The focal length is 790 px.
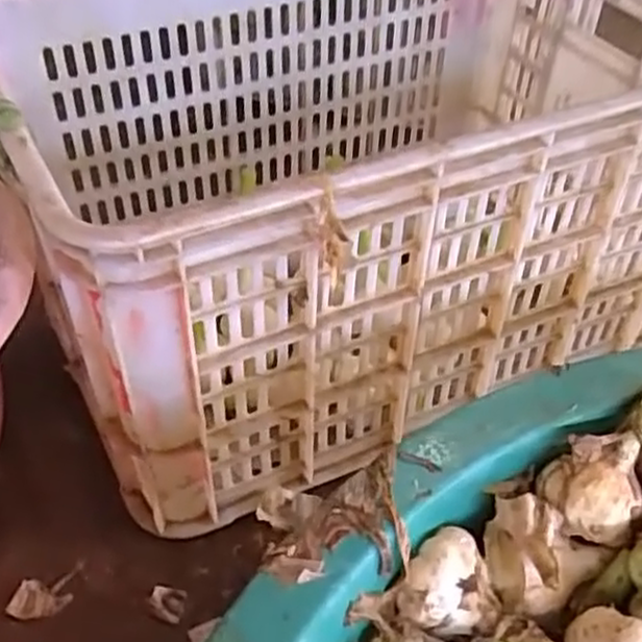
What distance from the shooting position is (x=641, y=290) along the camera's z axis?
699 mm

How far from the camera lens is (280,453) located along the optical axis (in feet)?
2.024

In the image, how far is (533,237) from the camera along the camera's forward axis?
581 mm

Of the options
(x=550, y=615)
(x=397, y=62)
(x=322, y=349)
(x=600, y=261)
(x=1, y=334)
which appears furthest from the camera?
(x=397, y=62)

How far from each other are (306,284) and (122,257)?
4.90 inches

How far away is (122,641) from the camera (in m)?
0.553

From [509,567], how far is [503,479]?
1.97 inches

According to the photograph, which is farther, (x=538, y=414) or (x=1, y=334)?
(x=1, y=334)

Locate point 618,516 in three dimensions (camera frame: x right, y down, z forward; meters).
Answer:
(0.147, 0.097, 0.384)

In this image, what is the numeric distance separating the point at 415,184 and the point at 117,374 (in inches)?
8.58

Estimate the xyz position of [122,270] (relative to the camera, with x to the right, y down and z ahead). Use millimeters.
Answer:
(-107, -26, 428)

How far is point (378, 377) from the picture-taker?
60.6 cm

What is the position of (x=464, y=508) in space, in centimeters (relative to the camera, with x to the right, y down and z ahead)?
(7.4, 9.8, 40.2)

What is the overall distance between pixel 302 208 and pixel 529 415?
0.561 ft

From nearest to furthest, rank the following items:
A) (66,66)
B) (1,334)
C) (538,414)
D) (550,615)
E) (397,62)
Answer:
(550,615)
(538,414)
(1,334)
(66,66)
(397,62)

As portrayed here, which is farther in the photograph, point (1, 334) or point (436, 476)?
point (1, 334)

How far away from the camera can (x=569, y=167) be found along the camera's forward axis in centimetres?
54.7

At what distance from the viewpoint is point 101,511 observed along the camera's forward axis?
2.032 ft

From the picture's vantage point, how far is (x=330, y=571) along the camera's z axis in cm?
35.0

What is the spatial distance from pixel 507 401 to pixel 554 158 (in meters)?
0.183

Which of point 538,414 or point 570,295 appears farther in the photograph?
point 570,295

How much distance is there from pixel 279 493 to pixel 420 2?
536mm

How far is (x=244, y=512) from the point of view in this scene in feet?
2.032
